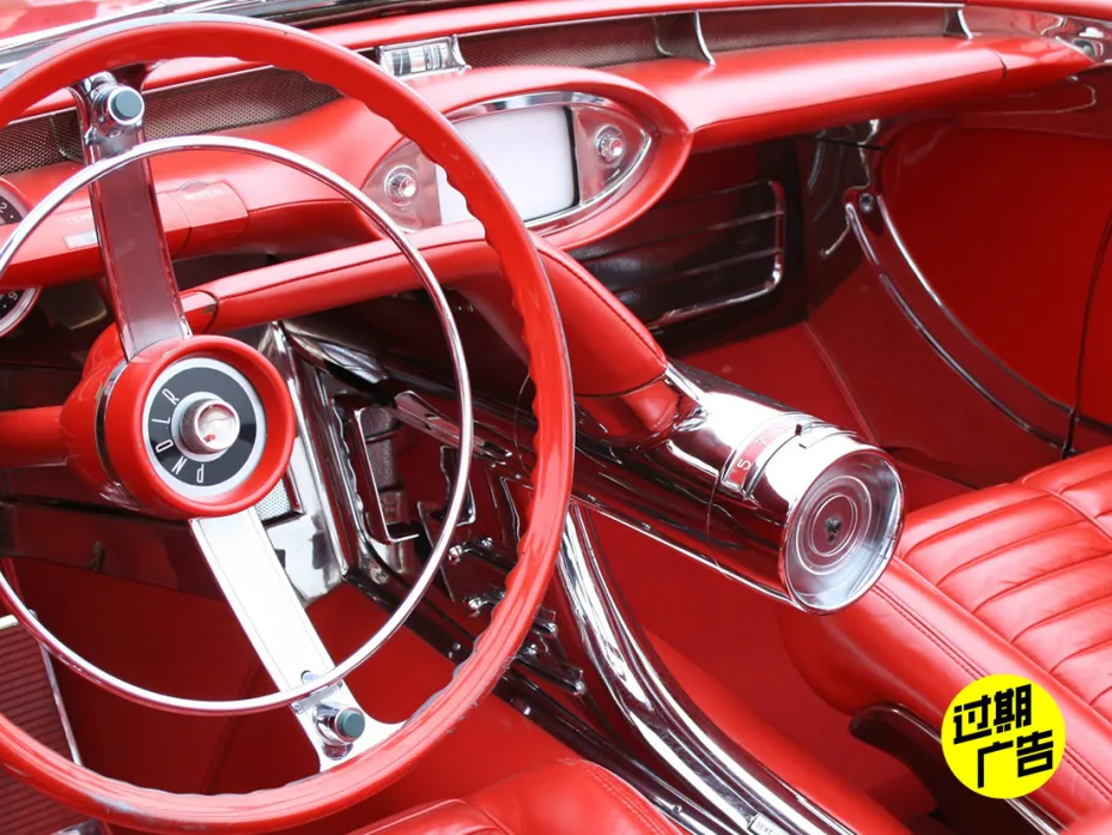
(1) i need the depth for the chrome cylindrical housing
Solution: Measured from the camera, the chrome cylindrical housing is 3.8 feet away.
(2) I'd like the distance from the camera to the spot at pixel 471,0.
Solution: The distance from the camera to the spot at pixel 471,0 is 4.8 feet.
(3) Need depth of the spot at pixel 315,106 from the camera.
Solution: Seen from the camera, the spot at pixel 315,106 lies at a depth of 4.5 feet.
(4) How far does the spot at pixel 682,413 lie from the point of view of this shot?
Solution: From where the picture was taken, the spot at pixel 682,413 is about 4.0 feet away.
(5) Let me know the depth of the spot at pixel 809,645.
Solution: From the lens, the spot at pixel 809,645 is about 4.7 feet away.
